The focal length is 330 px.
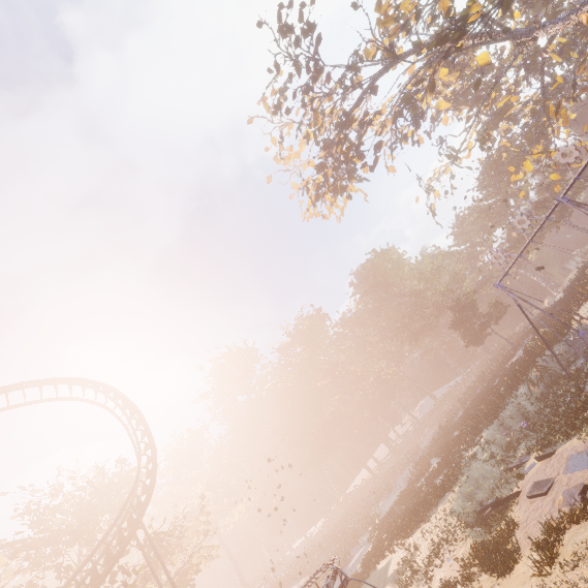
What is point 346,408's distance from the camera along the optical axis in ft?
206

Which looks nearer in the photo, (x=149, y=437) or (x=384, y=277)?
(x=149, y=437)

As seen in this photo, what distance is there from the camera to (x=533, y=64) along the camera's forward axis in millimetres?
34576

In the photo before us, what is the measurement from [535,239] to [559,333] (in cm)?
3014

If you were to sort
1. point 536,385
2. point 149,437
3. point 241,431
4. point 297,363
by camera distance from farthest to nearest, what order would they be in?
point 297,363 → point 241,431 → point 536,385 → point 149,437

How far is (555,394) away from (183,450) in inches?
2082

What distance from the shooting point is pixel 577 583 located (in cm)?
766

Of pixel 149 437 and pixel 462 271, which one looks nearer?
pixel 149 437

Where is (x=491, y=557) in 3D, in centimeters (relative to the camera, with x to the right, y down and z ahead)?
(661, 884, 1129)

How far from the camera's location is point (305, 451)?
62523 millimetres

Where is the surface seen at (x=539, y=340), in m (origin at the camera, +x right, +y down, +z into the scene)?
(19.81, 3.74, 26.99)

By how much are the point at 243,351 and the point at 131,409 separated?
173 feet

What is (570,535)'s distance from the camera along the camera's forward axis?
9.16m

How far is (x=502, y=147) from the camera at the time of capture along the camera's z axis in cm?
4269

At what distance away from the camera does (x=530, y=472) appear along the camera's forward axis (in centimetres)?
1518

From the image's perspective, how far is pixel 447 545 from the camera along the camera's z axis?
15.2 metres

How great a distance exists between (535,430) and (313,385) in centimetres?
4813

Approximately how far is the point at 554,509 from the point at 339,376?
56227 millimetres

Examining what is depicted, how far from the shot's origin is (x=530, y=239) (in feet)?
53.0

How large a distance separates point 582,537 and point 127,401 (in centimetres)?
2342

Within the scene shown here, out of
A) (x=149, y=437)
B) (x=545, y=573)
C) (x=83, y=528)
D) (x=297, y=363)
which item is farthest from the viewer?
(x=297, y=363)

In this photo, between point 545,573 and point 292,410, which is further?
point 292,410

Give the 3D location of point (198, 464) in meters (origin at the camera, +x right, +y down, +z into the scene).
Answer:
(-17.78, 31.82, 61.82)
